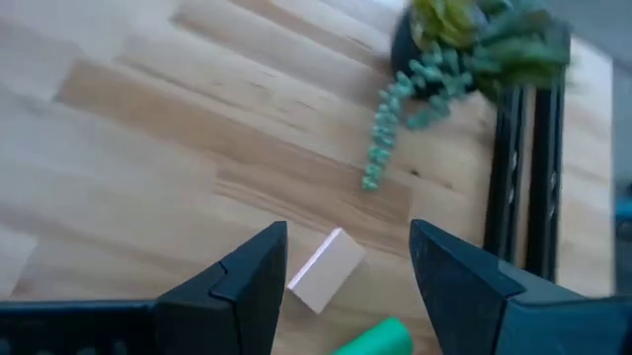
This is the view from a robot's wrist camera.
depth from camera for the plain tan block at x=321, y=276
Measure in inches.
Roughly 9.8 inches.
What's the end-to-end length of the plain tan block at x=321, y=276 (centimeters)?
It's about 6.2 centimeters long.
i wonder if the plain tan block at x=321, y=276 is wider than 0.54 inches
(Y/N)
Y.
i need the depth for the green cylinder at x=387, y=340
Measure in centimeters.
Depth: 24.0 centimeters.
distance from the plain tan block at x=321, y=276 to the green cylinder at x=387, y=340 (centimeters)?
6.8 centimeters
